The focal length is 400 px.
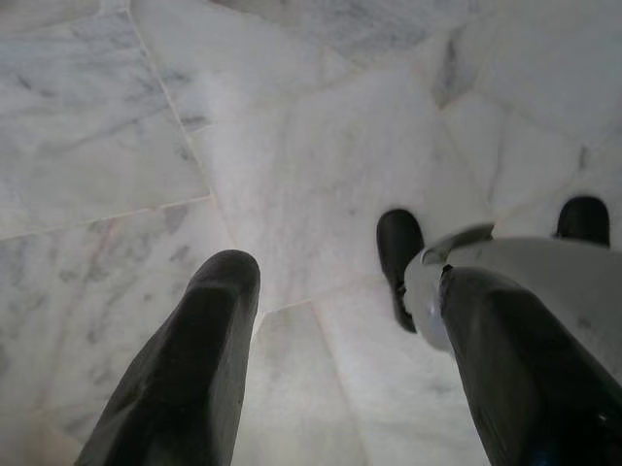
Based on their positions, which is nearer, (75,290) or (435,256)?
(435,256)

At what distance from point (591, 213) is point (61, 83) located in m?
0.865

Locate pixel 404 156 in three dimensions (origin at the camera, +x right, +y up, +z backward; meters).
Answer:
(0.144, 0.120, -0.627)

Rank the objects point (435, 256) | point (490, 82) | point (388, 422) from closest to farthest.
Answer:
1. point (435, 256)
2. point (490, 82)
3. point (388, 422)

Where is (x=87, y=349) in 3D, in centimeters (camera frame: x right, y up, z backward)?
(-40.3, -20.8, -70.0)

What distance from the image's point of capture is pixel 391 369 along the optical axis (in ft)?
2.152

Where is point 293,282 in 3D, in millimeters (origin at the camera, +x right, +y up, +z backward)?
(-35, -82, -658)

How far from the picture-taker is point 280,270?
658 mm

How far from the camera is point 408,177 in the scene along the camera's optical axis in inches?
24.77

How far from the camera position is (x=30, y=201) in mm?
683

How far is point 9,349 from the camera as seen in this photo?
716mm

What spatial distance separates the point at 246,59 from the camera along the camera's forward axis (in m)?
0.630

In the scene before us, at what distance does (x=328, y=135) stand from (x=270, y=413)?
48.1cm

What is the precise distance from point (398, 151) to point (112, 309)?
55.7 centimetres

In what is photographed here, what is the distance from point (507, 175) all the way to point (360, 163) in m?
0.232

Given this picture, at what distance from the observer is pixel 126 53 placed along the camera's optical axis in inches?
25.30

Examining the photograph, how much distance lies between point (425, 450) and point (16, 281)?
30.48 inches

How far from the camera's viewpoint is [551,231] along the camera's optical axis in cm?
62.1

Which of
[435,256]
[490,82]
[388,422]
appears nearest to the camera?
[435,256]

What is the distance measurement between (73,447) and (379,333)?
0.612m

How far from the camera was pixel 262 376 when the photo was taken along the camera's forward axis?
26.61 inches

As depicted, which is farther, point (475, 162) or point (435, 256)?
point (475, 162)
